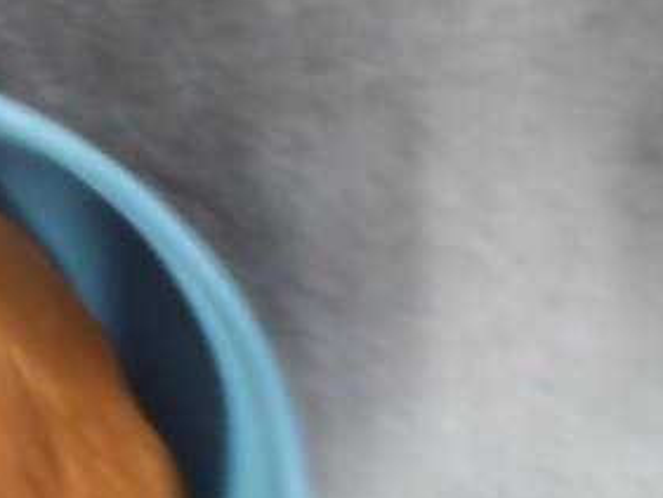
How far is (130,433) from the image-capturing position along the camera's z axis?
16.0 centimetres

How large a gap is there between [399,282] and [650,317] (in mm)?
45

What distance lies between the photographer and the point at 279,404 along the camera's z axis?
0.459ft

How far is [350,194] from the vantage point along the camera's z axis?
0.192 m

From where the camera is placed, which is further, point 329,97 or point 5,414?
point 329,97

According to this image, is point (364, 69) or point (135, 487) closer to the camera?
point (135, 487)

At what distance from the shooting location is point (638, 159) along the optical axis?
18.6 cm

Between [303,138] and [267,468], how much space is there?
64 millimetres

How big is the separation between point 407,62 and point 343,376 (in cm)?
5.7

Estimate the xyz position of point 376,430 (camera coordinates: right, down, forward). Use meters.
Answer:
(0.008, 0.034, 0.195)

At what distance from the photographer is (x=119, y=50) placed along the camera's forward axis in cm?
19.4

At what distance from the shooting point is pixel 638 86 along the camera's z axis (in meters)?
0.186

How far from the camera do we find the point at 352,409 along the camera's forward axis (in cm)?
19.5

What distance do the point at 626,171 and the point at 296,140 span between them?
5.8 centimetres

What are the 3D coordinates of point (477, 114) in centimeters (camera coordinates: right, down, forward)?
(2.6, -2.3, 18.9)

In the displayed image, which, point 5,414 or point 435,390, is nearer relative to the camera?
point 5,414

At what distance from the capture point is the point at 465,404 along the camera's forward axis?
7.60 inches

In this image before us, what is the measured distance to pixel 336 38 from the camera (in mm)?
190

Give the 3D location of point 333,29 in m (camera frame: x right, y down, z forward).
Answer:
(0.000, -0.038, 0.190)

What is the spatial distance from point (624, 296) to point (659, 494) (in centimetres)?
3.7

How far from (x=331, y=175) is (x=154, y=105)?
0.112 feet
